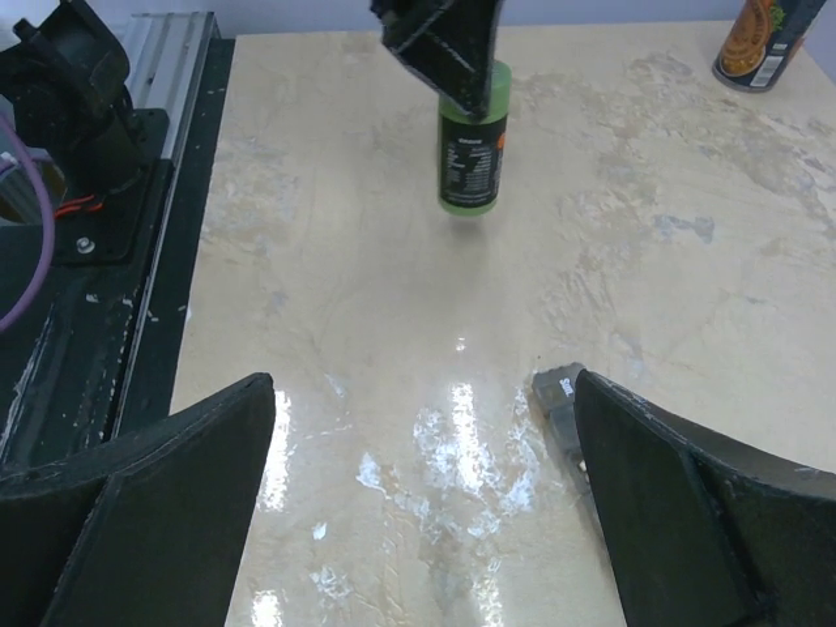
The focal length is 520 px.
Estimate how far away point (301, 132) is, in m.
0.527
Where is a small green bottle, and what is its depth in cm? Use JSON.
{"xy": [472, 144], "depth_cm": 36.0}
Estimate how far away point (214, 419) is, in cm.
10.7
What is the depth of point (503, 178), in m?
0.496
